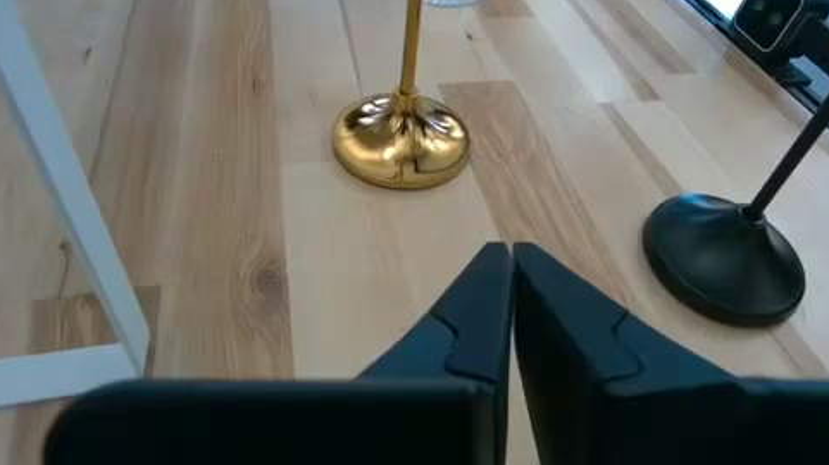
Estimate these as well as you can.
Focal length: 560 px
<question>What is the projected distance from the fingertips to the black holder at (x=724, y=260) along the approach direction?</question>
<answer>11.4 cm</answer>
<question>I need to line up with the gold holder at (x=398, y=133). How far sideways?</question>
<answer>4.0 cm to the left</answer>
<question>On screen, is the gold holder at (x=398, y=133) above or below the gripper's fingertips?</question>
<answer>above</answer>
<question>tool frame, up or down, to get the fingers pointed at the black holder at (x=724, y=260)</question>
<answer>down</answer>
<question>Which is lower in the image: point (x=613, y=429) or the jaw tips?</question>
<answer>point (x=613, y=429)</answer>
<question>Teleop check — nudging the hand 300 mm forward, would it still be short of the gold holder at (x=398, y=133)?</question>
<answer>no</answer>
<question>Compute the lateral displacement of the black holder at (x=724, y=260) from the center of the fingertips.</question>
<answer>10.1 cm to the right</answer>
